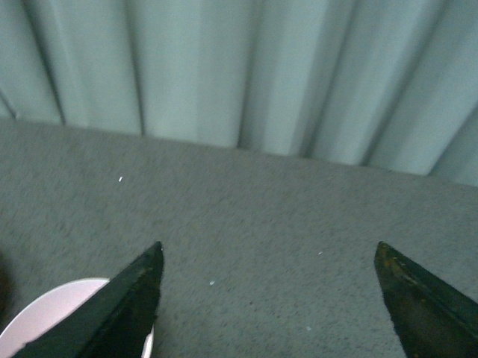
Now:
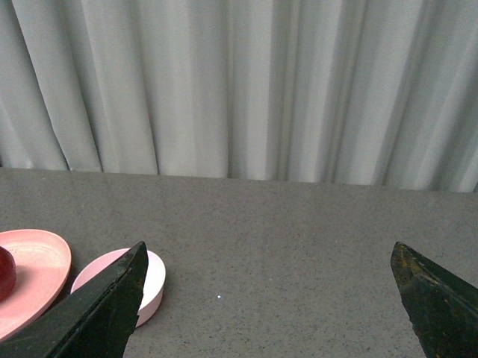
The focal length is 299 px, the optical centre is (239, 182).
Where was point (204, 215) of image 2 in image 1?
[206, 206]
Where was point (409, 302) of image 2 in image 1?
on the gripper
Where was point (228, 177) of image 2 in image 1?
[238, 146]
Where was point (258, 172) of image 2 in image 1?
[280, 144]
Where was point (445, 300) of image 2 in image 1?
on the gripper
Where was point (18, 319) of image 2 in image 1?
out of view
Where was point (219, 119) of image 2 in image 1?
[236, 65]
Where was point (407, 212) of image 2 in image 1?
out of view
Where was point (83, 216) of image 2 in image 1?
[27, 196]
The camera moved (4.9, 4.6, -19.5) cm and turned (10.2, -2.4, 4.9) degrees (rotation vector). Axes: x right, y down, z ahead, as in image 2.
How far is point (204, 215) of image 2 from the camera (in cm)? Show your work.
In image 1: (206, 206)
Lens distortion: small
Without the rotation = (206, 206) rotated by (-10.2, 2.4, -4.9) degrees = (222, 263)
Parallax in y = 263 − 215 = 48 px
Pixels from centre = 263 − 182 = 81 px
Depth = (focal length × move down − pixels from centre × move ahead) ÷ parallax = (299 × 4.6 − 81 × (-19.5)) ÷ 48 = (1375.4 − (-1579.5)) ÷ 48 = 2954.9 ÷ 48 = 61.6 cm
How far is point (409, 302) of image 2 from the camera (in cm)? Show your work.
In image 1: it moves with the camera, so can't triangulate
Depth by eye ≈ 9.0 cm
